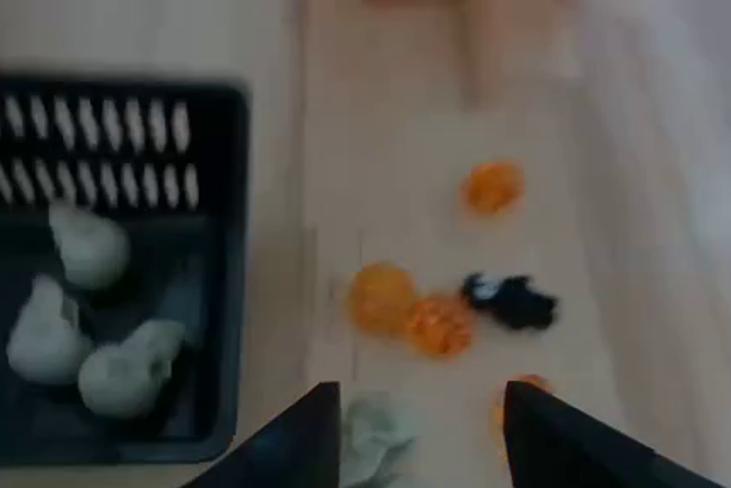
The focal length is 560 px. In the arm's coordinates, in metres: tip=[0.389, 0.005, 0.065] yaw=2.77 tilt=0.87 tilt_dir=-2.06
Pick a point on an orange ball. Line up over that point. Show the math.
Orange ball: at (383, 296)
Going straight down, the gripper lands at: (378, 468)
Error right in the picture: about 0.002 m
Error up in the picture: about 0.058 m
Picture right, in the arm's axes = (cos(yaw), sin(yaw)) = (cos(2.77), sin(2.77)) = (-0.932, 0.363)
Picture up, in the arm's axes = (-sin(yaw), cos(yaw)) = (-0.363, -0.932)
Move = error right * picture right + error up * picture up = 0.002 * (-0.932, 0.363) + 0.058 * (-0.363, -0.932) = (-0.023, -0.053) m
Target = tip + move = (0.389, 0.005) + (-0.023, -0.053) = (0.366, -0.048) m
Length of the move = sqrt((-0.023)^2 + (-0.053)^2) = 0.058 m
Lined up to begin with (within 0.02 m)? 0.058 >= 0.02, so no
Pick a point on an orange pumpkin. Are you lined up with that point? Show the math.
Orange pumpkin: at (495, 179)
Going straight down, the gripper lands at: (378, 468)
Error right in the picture: about 0.047 m
Error up in the picture: about 0.113 m
Picture right, in the arm's axes = (cos(yaw), sin(yaw)) = (cos(2.77), sin(2.77)) = (-0.932, 0.363)
Picture up, in the arm's axes = (-sin(yaw), cos(yaw)) = (-0.363, -0.932)
Move = error right * picture right + error up * picture up = 0.047 * (-0.932, 0.363) + 0.113 * (-0.363, -0.932) = (-0.085, -0.088) m
Target = tip + move = (0.389, 0.005) + (-0.085, -0.088) = (0.304, -0.083) m
Length of the move = sqrt((-0.085)^2 + (-0.088)^2) = 0.122 m
Lined up (within 0.02 m)? 0.122 >= 0.02, so no
